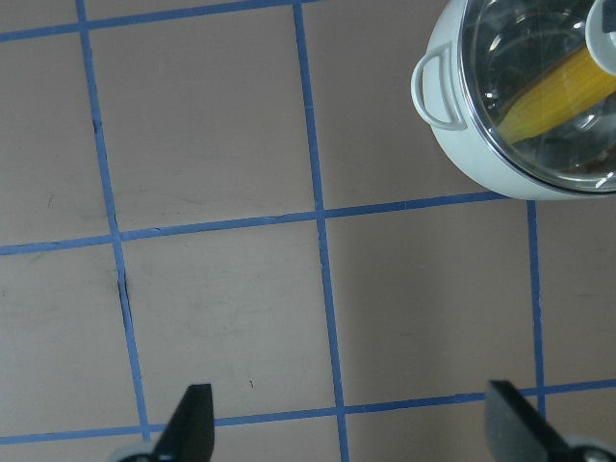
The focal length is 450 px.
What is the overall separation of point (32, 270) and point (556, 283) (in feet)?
2.02

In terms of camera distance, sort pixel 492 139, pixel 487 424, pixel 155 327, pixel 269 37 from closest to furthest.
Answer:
pixel 487 424 < pixel 492 139 < pixel 269 37 < pixel 155 327

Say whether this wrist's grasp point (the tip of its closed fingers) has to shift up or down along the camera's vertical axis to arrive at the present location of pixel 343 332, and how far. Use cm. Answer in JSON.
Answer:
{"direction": "down", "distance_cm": 6.2}

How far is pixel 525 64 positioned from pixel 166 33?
0.39m

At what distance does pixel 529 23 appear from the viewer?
449 mm

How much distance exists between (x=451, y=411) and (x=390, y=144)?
0.33 m

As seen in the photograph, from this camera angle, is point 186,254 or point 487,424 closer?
point 487,424

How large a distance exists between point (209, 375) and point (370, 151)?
1.070 ft

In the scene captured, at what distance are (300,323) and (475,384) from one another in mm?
221

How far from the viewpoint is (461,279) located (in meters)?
0.52

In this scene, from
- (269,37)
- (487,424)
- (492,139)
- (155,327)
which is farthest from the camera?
(155,327)

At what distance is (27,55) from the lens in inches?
19.67

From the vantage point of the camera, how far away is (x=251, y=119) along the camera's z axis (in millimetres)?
502

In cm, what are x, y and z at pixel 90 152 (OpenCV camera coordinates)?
(-25.3, -8.9, 51.0)

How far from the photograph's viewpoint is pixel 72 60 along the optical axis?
499mm

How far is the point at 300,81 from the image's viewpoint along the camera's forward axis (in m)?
0.50

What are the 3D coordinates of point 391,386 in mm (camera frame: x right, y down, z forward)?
(94, 186, 531)

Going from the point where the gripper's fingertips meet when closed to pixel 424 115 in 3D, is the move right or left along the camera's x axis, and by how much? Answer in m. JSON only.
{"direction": "right", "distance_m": 0.085}

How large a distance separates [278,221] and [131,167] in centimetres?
18.0

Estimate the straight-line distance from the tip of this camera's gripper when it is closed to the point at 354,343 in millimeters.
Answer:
376

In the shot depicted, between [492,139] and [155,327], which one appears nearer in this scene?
[492,139]

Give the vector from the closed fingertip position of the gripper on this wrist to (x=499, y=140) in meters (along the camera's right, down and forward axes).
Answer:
(0.145, -0.134, 0.212)

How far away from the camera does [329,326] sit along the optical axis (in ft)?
1.72

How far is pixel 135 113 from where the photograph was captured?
50.4cm

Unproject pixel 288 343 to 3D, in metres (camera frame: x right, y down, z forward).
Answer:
(-0.028, 0.134, 0.528)

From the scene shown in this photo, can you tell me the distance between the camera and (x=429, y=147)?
1.646 feet

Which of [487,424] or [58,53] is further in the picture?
[58,53]
